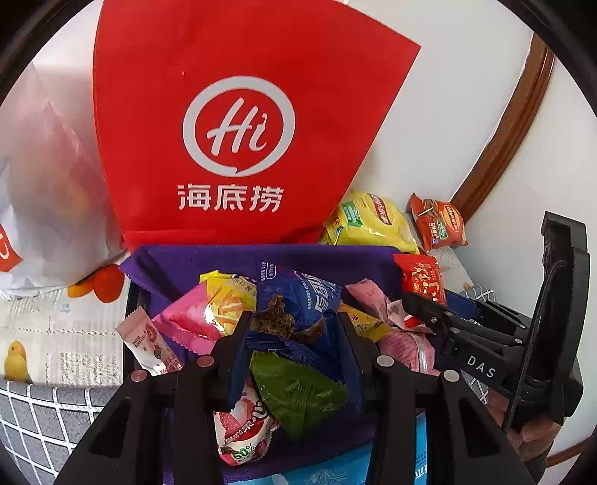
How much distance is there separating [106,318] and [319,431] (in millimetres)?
229

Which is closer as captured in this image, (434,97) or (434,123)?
(434,97)

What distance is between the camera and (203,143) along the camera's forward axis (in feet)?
0.474

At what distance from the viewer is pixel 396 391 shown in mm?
56

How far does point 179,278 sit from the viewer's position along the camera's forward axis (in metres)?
0.203

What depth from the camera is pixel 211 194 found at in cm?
18.3

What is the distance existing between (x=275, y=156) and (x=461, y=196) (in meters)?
0.552

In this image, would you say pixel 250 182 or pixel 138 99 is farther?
pixel 250 182

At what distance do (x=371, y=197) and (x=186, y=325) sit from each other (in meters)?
0.325

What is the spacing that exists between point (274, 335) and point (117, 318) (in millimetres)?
181

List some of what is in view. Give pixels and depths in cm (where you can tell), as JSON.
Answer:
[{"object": "green packet", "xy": [299, 396], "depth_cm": 12.7}, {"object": "purple-lined basket", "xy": [187, 261], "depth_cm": 20.9}, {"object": "red paper bag", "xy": [239, 130], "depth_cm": 14.5}, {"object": "blue cookie packet", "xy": [299, 299], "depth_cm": 11.4}, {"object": "white plastic bag", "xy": [45, 186]}, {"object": "strawberry packet", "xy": [239, 429], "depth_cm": 11.8}]

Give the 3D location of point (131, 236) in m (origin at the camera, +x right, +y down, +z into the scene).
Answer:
(-0.163, -0.023, 0.186)

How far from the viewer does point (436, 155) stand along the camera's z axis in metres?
0.366

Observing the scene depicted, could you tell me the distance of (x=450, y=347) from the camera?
0.351 feet

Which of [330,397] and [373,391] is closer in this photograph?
[373,391]

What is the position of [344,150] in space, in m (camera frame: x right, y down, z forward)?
(0.044, -0.093, 0.179)

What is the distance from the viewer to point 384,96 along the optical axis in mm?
138

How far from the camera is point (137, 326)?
114mm
